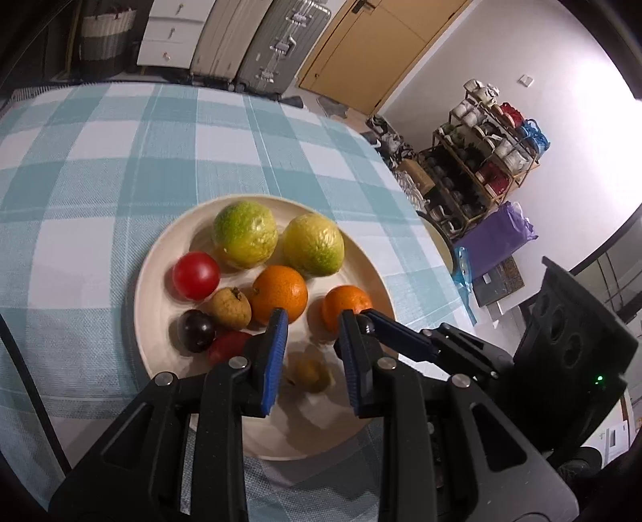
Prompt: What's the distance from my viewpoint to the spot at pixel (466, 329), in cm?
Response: The spot at pixel (466, 329) lies at roughly 35.1 centimetres from the camera.

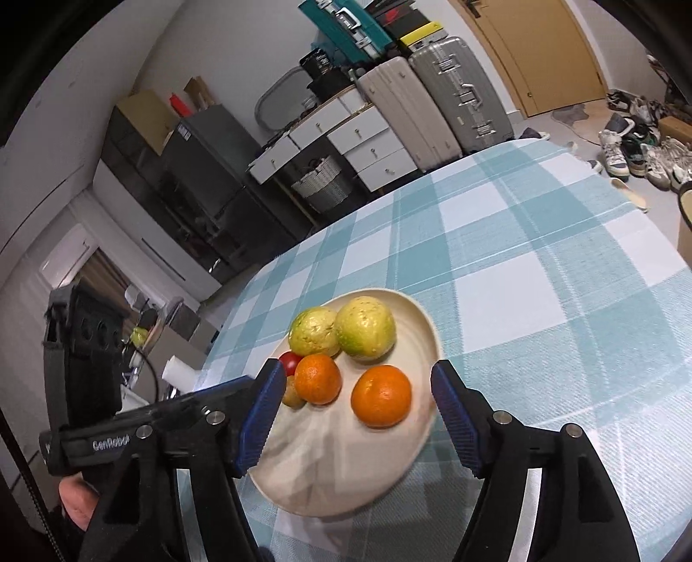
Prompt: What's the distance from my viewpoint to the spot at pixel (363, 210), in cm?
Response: The spot at pixel (363, 210) lies at roughly 47.8 centimetres from the camera.

